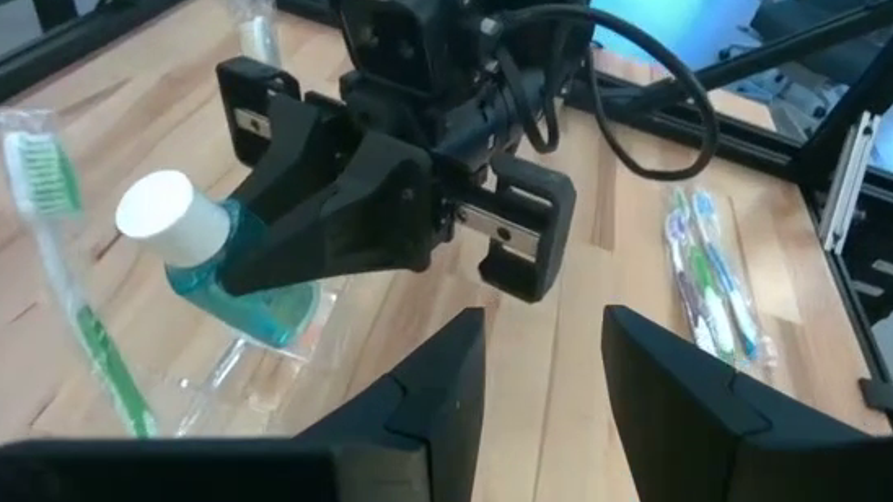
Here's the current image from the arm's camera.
> Tell me the width of the white cap at pixel x=167, y=215 in the real world. Answer in a sentence.
The width across the white cap at pixel x=167, y=215 works out to 2.1 centimetres.
> Now determine: the toothbrush at pixel x=703, y=199 or the white cap at pixel x=167, y=215, which is farther from the camera? Answer in a sentence.
Comparing the toothbrush at pixel x=703, y=199 with the white cap at pixel x=167, y=215, the object at greater depth is the toothbrush.
